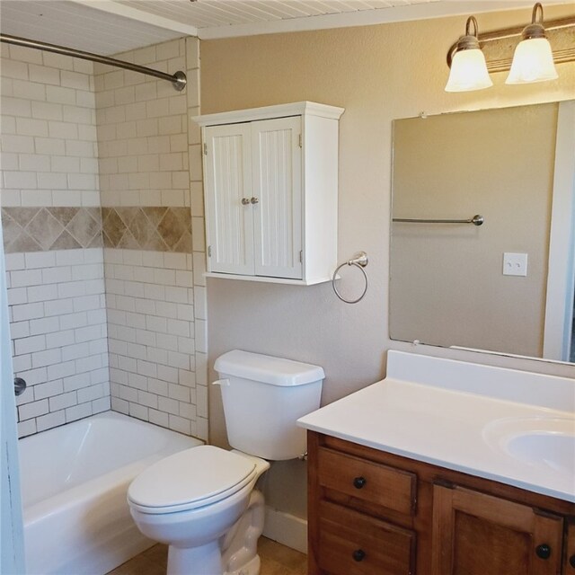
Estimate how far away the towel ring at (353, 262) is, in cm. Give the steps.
Edges: (354, 254), (354, 304)
Real size ≈ 19.1 cm
Size in pixels = 304 - 254 = 50 px
Focal length ≈ 580 px
Distance from the camera = focal length * real size / size in pixels = 580 * 19.1 / 50 = 221.6 cm
